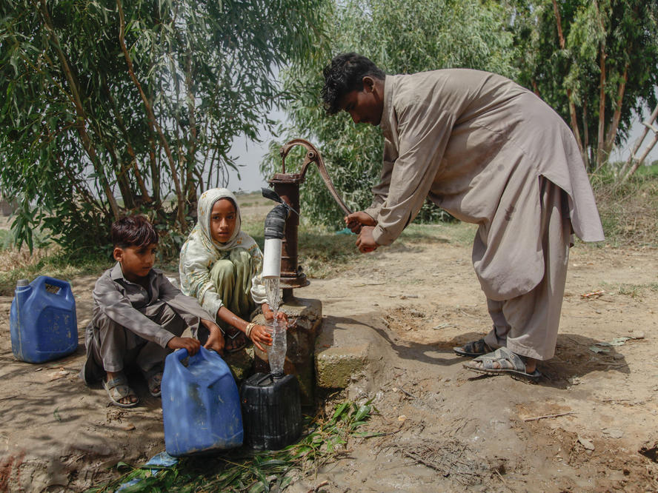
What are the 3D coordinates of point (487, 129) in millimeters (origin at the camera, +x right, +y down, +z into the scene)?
(707, -520, 2347)

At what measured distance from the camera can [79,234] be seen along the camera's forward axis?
19.1 ft

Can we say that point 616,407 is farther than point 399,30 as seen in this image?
No

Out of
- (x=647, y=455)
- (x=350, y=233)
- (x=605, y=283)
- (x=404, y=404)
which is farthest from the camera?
(x=350, y=233)

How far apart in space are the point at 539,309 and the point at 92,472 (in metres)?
2.12

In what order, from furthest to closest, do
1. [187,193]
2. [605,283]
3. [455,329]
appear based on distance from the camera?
[187,193] > [605,283] > [455,329]

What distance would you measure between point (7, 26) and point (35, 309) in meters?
2.61

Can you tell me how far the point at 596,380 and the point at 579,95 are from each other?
11.0m

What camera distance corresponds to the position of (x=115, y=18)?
518 centimetres

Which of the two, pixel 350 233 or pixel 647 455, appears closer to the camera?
pixel 647 455

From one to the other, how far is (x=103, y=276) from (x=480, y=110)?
199 cm

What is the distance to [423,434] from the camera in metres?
2.25

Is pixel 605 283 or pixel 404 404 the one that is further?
pixel 605 283

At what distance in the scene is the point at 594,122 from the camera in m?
12.6

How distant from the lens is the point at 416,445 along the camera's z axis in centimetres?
217

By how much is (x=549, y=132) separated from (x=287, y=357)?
5.46ft

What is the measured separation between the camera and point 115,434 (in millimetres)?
2452

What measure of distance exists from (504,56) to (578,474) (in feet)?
32.1

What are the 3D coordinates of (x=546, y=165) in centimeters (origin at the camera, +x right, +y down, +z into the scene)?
(93, -35, 225)

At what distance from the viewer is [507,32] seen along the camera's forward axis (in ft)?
35.0

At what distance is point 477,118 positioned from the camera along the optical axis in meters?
2.37

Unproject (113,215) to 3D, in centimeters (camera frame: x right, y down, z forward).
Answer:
(-246, -36, 590)

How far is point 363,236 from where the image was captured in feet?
8.38
